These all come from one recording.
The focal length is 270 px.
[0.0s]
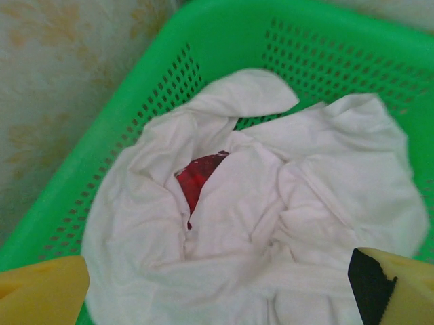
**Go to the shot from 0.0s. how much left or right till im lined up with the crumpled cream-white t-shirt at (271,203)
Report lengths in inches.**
1.8 to the right

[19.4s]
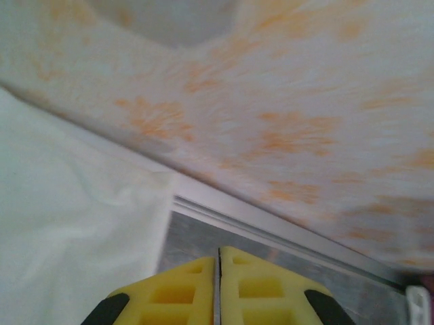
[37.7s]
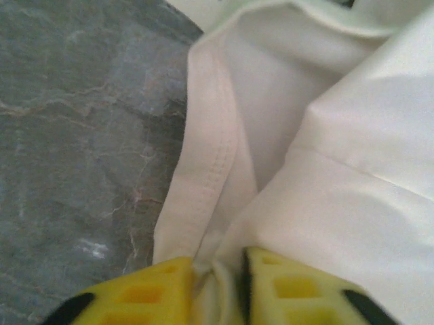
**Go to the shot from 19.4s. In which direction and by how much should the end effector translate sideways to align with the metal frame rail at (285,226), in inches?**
3.0 to the right

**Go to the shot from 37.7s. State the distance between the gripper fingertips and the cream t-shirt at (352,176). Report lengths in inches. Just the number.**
2.2

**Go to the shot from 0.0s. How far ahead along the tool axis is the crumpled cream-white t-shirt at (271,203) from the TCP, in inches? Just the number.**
4.7

